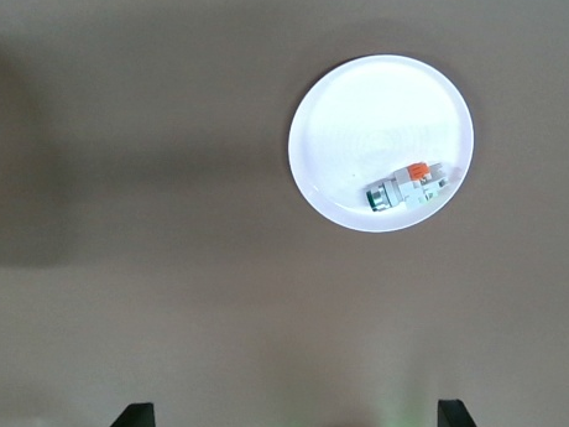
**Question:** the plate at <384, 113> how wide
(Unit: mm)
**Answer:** ~186 millimeters

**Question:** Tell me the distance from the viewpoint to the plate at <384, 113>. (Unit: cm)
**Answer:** ~47.5 centimeters

